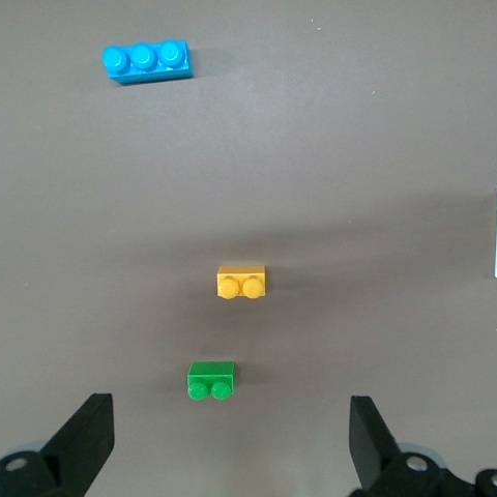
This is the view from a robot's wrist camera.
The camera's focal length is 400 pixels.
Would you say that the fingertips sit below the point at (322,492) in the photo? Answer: No
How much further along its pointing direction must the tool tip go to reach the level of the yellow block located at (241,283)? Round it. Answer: Roughly 35 centimeters
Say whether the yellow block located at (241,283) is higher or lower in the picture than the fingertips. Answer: Higher
